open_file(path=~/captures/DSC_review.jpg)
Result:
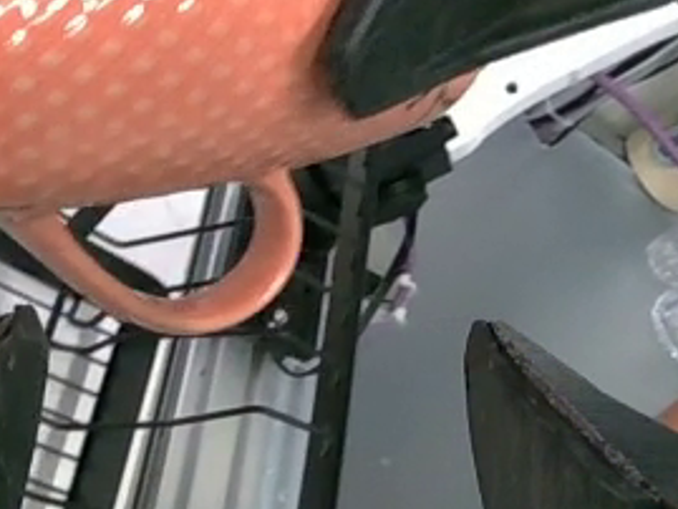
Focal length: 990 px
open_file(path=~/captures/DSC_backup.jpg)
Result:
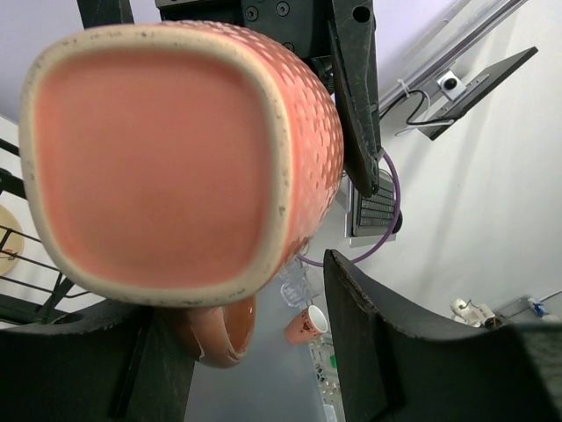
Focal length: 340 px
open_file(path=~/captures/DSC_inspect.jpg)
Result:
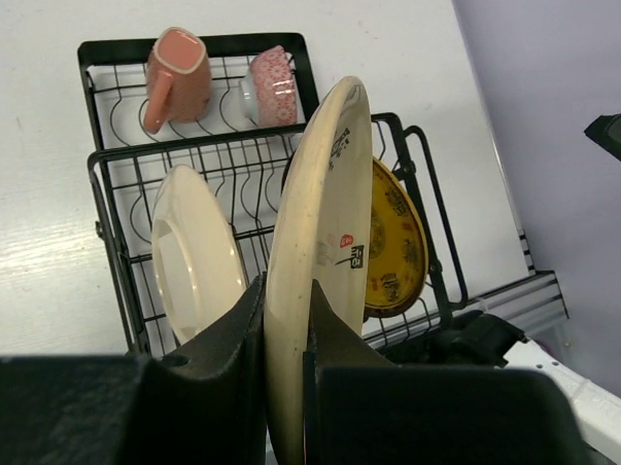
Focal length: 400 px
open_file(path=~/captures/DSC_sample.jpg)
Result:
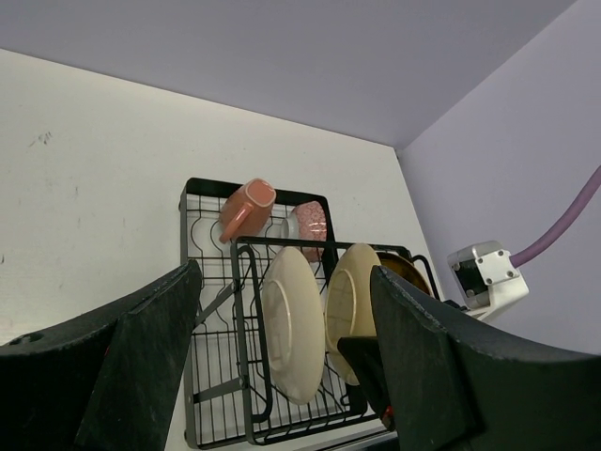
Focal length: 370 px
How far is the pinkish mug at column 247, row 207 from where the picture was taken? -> Approx. 588 millimeters
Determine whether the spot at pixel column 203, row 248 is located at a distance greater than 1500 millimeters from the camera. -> Nope
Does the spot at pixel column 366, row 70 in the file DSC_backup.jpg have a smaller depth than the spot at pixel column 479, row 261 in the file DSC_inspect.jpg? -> Yep
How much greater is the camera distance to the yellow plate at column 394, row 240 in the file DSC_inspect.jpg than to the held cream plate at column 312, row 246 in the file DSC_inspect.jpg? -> Approx. 191 millimeters
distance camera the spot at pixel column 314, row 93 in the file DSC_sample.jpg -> Approx. 856 millimeters
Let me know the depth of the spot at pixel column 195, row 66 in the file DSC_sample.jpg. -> Approx. 731 millimeters
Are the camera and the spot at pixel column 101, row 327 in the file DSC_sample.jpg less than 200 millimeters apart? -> Yep
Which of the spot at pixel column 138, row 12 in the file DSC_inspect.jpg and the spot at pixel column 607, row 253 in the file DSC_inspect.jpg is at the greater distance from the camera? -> The spot at pixel column 607, row 253 in the file DSC_inspect.jpg
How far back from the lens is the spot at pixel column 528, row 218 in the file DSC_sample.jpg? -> Approx. 805 millimeters
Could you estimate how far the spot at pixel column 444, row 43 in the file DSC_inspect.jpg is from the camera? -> Approx. 741 millimeters
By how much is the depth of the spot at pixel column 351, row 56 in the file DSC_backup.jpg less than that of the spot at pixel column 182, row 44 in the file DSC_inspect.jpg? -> 303 millimeters
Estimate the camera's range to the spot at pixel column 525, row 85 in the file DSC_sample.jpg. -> Approx. 828 millimeters
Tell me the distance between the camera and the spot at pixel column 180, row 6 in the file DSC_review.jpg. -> Approx. 142 millimeters
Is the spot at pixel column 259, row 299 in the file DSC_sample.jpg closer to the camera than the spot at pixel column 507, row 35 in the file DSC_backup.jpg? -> Yep
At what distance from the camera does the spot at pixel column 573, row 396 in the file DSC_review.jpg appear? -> Approx. 110 millimeters
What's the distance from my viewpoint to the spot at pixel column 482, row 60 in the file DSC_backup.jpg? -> Approx. 871 millimeters
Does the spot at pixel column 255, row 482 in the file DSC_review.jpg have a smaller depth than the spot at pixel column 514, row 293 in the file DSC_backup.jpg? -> Yep
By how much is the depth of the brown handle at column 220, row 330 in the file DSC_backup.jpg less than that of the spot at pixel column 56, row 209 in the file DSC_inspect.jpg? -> 391 millimeters
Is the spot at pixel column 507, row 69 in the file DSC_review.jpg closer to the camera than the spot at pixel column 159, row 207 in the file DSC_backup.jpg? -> Nope
